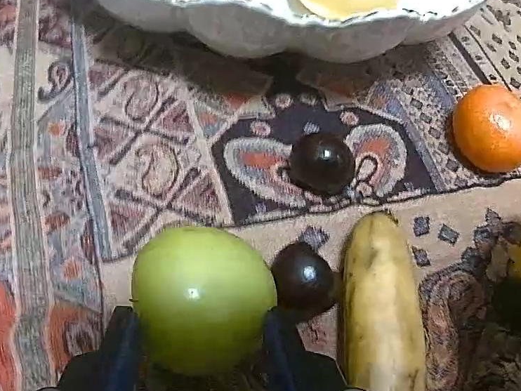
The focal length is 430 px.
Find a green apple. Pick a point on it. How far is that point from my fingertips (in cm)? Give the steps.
Where the fingertips would meet: at (198, 322), depth ≈ 13.1 cm
Green apple: at (203, 292), depth ≈ 11.4 cm
Forward = object depth - fingertip depth = 11.4 - 13.1 = -1.7 cm
Right of the fingertips ≈ 0.1 cm
Down from the fingertips ≈ -1.3 cm
Total distance = √(forward² + right² + down²) = √((-1.7)² + 0.1² + (-1.3)²) = 2.1 cm
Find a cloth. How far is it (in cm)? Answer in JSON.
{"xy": [4, 140], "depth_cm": 19.3}
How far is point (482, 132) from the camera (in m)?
0.171
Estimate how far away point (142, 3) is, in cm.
16.6
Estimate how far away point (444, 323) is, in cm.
15.6
